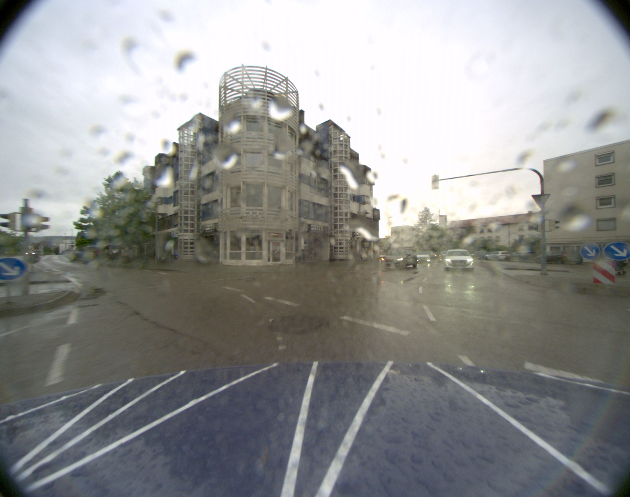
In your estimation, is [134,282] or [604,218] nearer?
[134,282]

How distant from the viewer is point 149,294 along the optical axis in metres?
8.47

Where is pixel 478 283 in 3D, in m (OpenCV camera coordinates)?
(6.74, 1.35, 9.21)

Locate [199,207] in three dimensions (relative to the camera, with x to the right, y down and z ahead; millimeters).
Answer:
(-14445, -5346, 27439)

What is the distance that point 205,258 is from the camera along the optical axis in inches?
1075

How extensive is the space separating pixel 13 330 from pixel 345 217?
25.8 metres

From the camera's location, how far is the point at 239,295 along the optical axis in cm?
798

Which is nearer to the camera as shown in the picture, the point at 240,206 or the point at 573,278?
the point at 573,278

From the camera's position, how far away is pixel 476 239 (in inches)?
2037

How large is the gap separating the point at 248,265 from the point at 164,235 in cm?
2471

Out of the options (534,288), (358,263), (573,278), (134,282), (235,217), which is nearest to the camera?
(534,288)

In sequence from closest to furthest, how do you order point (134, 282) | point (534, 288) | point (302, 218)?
point (534, 288)
point (134, 282)
point (302, 218)

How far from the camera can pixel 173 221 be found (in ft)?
110

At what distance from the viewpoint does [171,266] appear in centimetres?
2037

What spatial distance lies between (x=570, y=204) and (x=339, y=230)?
103ft

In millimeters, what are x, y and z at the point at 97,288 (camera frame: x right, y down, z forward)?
(-9531, 1655, 9645)

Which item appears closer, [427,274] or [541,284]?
[541,284]

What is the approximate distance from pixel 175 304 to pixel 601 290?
13431 mm

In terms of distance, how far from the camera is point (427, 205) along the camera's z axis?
76.1 metres

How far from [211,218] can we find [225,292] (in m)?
22.4

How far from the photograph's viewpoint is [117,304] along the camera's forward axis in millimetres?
6907

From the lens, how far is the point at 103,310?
6114 mm

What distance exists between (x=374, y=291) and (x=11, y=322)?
9.64 meters
